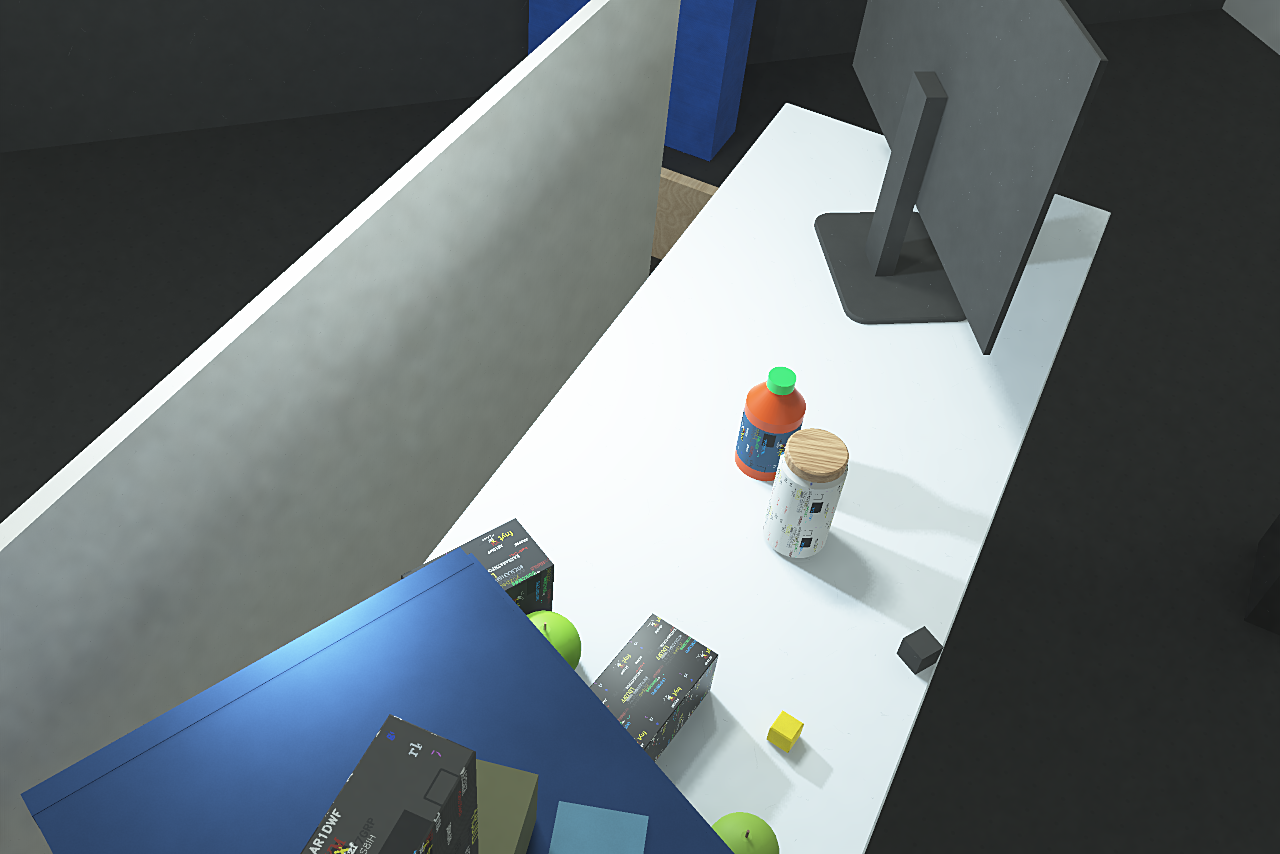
The distance from the camera to the bottle at pixel x=768, y=424 is 1.32 metres.
Between the surface at x=93, y=51 and the box at pixel x=656, y=683, the one lying at greater depth is the surface at x=93, y=51.
From the camera's viewpoint, the farther of the cube at pixel x=785, y=731 and the surface at x=509, y=632 is the cube at pixel x=785, y=731.
The camera sees the jar at pixel x=806, y=492 at a depth of 1.23 metres.
Looking through the camera, the surface at x=841, y=232 is about 1.68 metres away.
